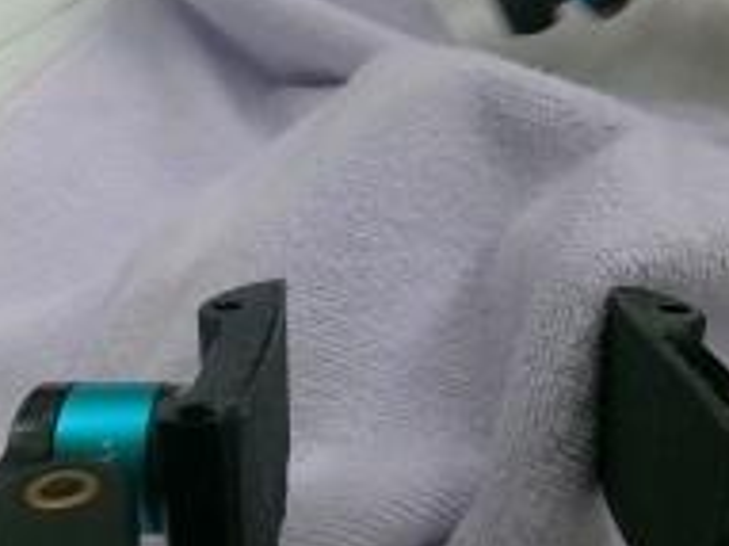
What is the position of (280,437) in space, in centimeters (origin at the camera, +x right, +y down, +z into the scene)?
(-1.0, 1.9, 9.5)

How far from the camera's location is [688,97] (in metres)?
0.306

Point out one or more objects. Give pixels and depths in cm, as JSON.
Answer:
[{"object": "lavender towel", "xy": [509, 177], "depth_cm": 15.9}]

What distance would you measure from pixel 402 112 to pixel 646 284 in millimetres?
66

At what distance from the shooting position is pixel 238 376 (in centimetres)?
8.2

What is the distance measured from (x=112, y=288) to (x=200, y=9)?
98mm

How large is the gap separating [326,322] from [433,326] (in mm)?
19

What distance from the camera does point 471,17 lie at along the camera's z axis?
303mm

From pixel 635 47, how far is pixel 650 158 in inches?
7.68

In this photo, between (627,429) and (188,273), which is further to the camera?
(188,273)

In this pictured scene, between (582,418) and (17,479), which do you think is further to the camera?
(582,418)

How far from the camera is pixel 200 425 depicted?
7.4 centimetres

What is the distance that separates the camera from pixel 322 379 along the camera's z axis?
0.466ft

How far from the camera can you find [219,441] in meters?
0.074

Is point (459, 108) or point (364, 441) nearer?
point (364, 441)

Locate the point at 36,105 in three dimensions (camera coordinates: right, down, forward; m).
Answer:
(-0.089, -0.046, 0.227)

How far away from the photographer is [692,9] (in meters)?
0.343

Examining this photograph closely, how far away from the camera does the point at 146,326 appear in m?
0.168
